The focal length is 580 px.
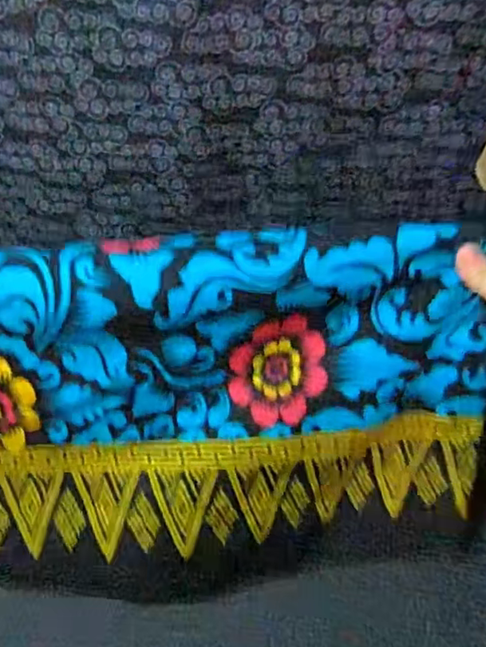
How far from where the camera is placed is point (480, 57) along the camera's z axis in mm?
642

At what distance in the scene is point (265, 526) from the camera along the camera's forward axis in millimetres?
456

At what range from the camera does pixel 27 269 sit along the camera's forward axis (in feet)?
1.22

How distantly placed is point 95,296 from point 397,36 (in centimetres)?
42.7

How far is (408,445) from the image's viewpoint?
1.619ft

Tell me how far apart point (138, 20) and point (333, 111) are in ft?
0.73

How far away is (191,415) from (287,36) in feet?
1.26

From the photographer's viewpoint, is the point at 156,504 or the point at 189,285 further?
the point at 156,504

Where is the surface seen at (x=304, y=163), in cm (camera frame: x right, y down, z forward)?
(6.6, -17.9, 71.1)

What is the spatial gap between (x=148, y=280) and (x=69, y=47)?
0.32 meters

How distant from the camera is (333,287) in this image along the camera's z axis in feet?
1.38

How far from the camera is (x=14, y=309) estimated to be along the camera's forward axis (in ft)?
1.22

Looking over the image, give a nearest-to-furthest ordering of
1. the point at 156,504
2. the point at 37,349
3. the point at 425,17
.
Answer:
the point at 37,349
the point at 156,504
the point at 425,17

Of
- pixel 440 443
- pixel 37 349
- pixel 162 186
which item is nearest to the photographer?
pixel 37 349

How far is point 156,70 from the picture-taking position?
60.3cm

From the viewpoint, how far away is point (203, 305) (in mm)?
397

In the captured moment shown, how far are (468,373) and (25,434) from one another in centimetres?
34.3

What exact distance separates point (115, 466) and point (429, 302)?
264 millimetres

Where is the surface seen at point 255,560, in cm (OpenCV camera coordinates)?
(1.0, 20.3, 48.2)

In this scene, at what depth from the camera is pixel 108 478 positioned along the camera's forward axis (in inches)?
17.40

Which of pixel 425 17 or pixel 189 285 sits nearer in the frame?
pixel 189 285

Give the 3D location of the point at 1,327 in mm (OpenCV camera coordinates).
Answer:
(-162, 4, 376)

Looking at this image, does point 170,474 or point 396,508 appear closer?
point 170,474
